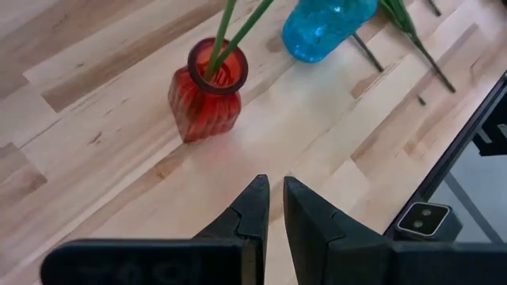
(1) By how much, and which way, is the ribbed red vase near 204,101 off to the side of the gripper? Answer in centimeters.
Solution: left: 5
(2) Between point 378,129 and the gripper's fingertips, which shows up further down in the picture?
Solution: the gripper's fingertips
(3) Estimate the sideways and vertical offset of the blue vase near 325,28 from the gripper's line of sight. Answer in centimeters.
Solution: right: 6, up: 8
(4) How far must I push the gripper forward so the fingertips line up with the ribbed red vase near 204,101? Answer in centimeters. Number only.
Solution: 8
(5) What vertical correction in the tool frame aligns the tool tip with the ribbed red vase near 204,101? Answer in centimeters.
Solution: up: 2
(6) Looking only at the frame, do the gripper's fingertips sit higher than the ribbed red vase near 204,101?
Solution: no
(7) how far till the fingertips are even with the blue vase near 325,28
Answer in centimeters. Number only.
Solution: 17
